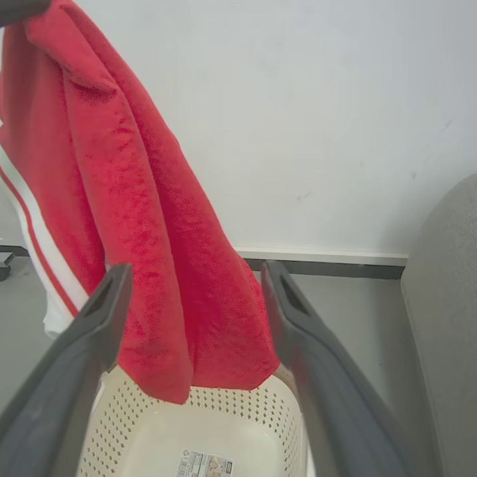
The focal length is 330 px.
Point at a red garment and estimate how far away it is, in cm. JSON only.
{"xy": [106, 189], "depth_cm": 16.3}
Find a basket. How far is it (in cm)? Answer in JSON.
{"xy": [232, 434], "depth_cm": 53.2}
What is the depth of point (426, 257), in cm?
48.9
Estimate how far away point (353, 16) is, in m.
0.453
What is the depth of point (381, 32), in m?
0.455
